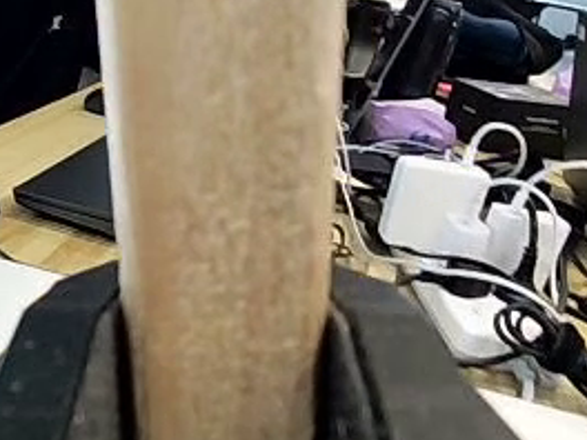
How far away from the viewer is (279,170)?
0.228 feet

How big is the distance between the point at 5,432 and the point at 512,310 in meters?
0.47

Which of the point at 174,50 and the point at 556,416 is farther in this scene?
the point at 556,416

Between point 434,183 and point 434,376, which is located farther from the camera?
point 434,183

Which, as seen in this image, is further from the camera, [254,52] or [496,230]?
[496,230]

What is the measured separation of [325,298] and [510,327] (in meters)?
0.45

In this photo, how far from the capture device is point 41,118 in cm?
83.9

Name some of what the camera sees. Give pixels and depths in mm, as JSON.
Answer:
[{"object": "wooden leg", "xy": [227, 45], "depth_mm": 67}]

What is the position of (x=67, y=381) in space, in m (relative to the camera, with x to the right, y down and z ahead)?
(-0.022, 0.016, 0.064)

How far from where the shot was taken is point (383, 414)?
0.06 m

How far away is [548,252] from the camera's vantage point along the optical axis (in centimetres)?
56.9

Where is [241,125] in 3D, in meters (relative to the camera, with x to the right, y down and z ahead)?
(-0.005, -0.010, 0.068)

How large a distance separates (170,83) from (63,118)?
2.785ft

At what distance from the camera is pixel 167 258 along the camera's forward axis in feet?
0.23

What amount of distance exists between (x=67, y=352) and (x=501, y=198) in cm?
58.4

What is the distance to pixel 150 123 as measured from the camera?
0.221 ft

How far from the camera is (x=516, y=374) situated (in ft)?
1.63

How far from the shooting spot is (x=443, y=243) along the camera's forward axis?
0.59 meters
